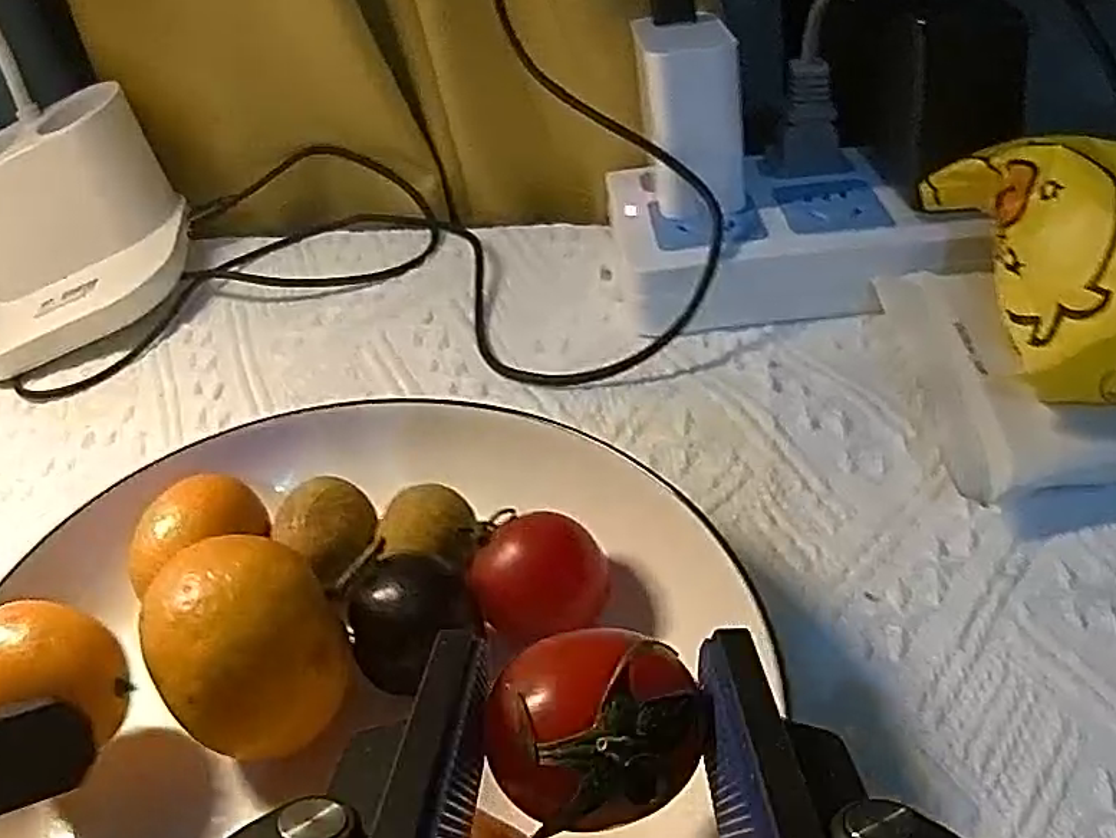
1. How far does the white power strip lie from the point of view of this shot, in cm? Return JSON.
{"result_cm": 25.8}
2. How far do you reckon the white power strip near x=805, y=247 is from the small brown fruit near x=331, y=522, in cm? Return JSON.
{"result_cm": 15.9}
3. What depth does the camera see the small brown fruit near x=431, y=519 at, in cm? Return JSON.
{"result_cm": 18.5}
